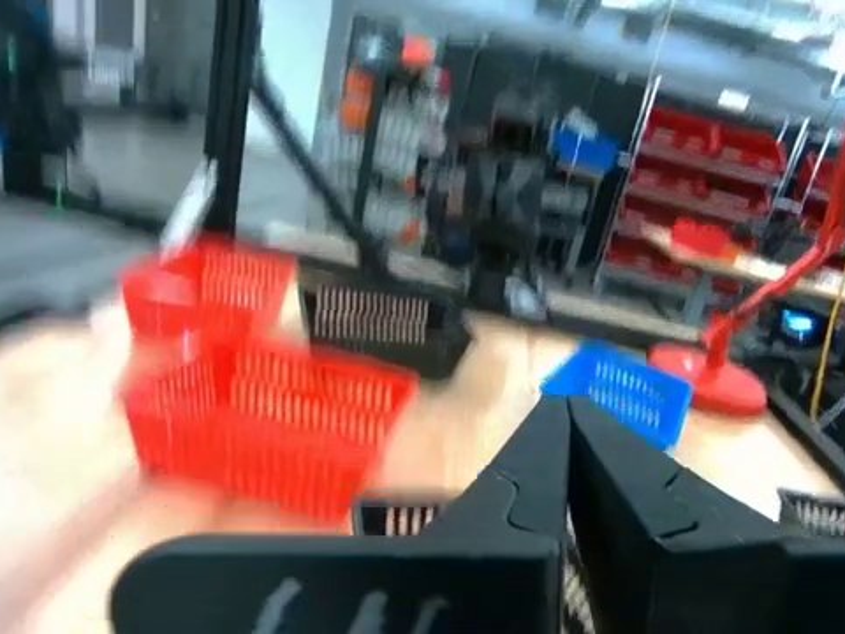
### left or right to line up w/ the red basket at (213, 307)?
left

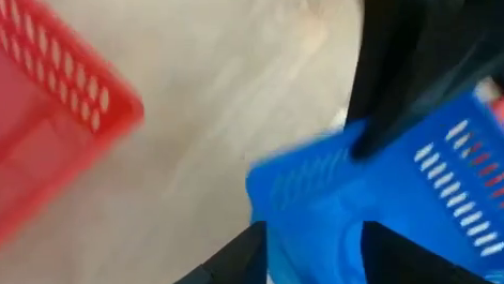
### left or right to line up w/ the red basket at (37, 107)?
left

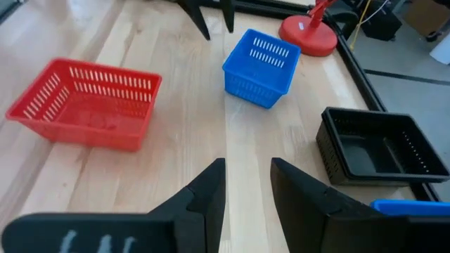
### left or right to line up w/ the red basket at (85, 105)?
left

